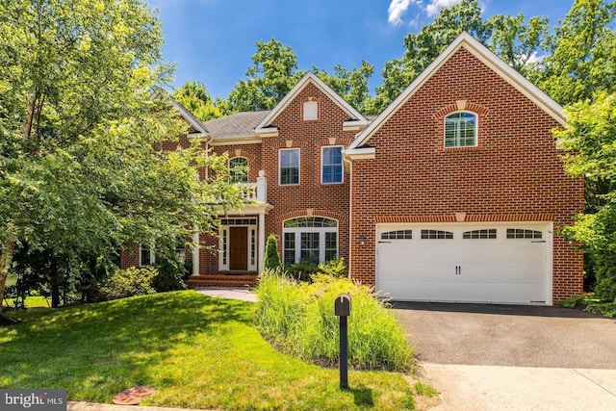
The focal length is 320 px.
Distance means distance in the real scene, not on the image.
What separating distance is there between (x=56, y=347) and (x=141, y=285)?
5.68 meters

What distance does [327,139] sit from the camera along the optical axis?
14.5 meters

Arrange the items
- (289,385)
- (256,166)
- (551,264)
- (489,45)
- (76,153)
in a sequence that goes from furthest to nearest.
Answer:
(489,45) → (256,166) → (551,264) → (76,153) → (289,385)

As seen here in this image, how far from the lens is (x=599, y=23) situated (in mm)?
15430

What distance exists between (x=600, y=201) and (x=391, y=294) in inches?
416

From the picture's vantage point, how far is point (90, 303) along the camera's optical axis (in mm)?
10797

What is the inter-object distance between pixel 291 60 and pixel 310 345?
33.3 metres

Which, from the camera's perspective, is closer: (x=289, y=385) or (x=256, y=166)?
(x=289, y=385)

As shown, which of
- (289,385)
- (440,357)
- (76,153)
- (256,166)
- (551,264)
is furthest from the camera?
(256,166)

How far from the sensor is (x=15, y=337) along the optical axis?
6922 millimetres

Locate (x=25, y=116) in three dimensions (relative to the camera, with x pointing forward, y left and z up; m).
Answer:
(7.41, 6.56, 2.06)

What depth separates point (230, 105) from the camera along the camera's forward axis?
112 feet

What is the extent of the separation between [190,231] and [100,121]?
392 cm

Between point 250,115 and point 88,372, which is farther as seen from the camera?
point 250,115

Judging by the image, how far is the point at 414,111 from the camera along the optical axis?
10453 mm

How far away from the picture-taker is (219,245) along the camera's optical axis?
15484 mm

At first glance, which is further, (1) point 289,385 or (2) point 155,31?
(2) point 155,31

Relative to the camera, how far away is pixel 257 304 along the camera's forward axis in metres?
7.94

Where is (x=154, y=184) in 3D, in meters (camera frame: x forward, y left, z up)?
(8.16, 3.93, 0.54)

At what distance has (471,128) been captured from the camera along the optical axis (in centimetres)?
1024

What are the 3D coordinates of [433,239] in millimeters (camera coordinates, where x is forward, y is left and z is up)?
(10336, -4066, -1091)

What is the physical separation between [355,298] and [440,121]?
7059 millimetres

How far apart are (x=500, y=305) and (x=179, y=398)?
928 centimetres
